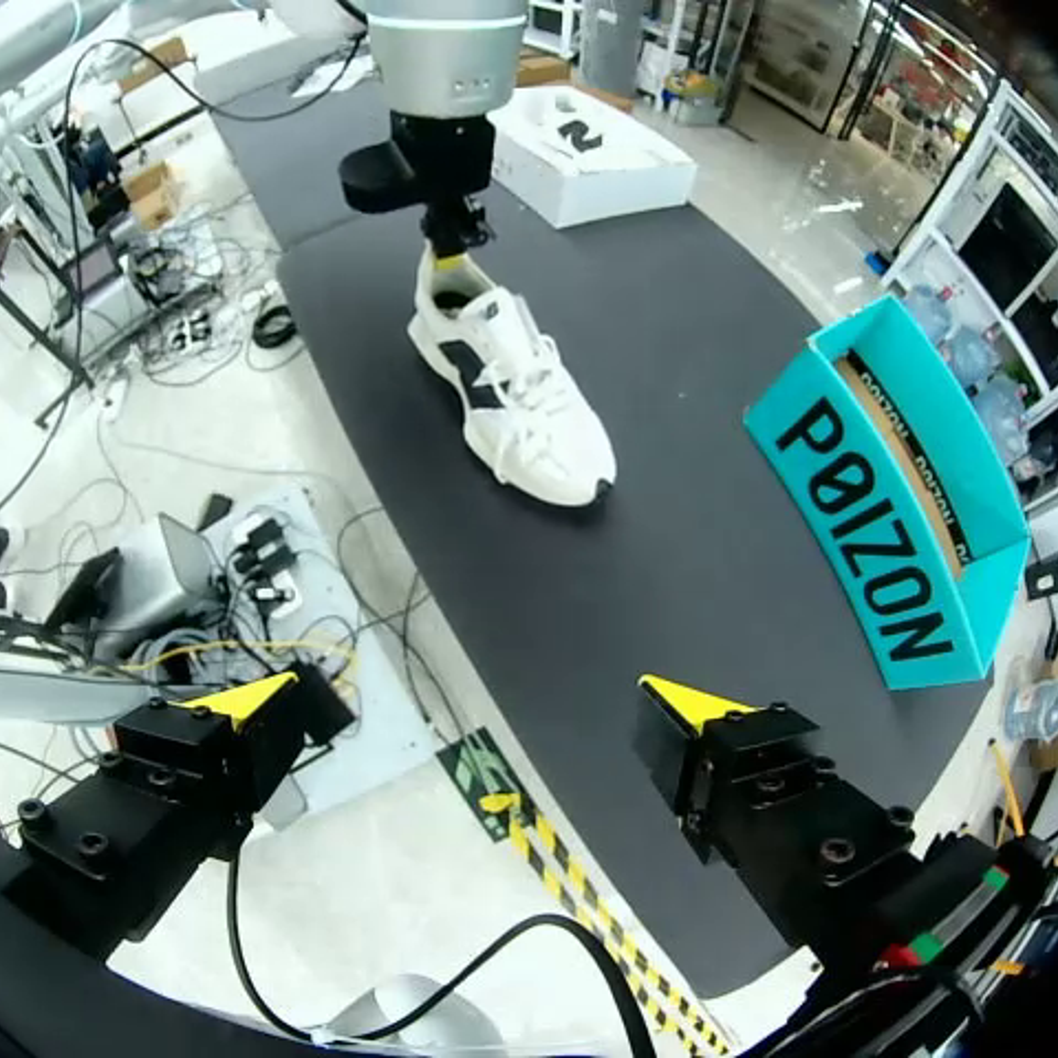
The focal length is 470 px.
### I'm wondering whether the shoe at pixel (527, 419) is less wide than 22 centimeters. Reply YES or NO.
YES

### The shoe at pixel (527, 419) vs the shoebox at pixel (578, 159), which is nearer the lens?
the shoe

